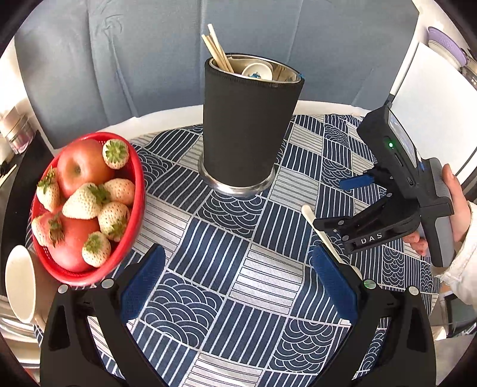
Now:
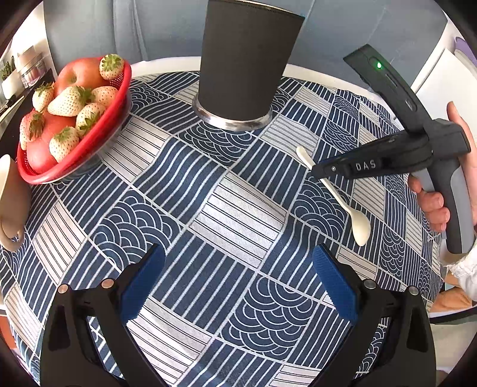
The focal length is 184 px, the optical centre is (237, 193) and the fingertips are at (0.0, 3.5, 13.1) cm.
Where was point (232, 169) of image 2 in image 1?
[253, 239]
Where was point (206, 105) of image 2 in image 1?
[215, 176]
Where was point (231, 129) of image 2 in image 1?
[242, 196]
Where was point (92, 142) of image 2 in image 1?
[127, 244]
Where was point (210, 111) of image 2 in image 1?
[219, 181]
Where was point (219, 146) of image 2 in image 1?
[236, 217]
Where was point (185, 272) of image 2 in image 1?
[234, 330]
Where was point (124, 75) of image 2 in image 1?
[132, 163]
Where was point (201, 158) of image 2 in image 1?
[226, 235]
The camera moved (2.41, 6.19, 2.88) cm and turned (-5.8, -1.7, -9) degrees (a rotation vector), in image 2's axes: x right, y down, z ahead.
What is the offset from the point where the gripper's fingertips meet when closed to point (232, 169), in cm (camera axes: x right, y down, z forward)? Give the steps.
In image 1: (253, 239)
Lens distortion: small
With the camera's turn undone = (253, 239) rotated by (5.8, 1.7, 9) degrees = (252, 222)
Parallax in y = 222 − 169 = 53 px
Pixels from centre = 222 − 193 = 29 px
Depth = (focal length × move down − pixels from centre × move ahead) / parallax = (184 × 6.19 − 29 × 2.88) / 53 = (1138.96 − 83.52) / 53 = 1055.44 / 53 = 19.9 cm
Right of the camera = (x − centre x) × depth / focal length = (232 − 237) × 19.9 / 184 = -0.5 cm
Down from the camera = (y − centre y) × depth / focal length = (169 − 193) × 19.9 / 184 = -2.6 cm
Offset = (right, down, depth) − fingertips = (-0.5, -2.6, 19.9) − (0.0, 3.5, 13.1) = (-0.5, -6.1, 6.8) cm
Would the fingertips close on that exact spot? no
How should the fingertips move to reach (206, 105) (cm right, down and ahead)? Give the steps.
In image 1: (215, 176)
Lens distortion: too large to triangulate
Estimated depth ≈ 21.7 cm
Right of the camera ≈ -4.1 cm
Down from the camera ≈ -11.5 cm
Offset = (right, down, depth) − fingertips = (-4.1, -11.5, 21.7) − (0.0, 3.5, 13.1) = (-4.1, -15.0, 8.6) cm
Would the fingertips close on that exact spot? no
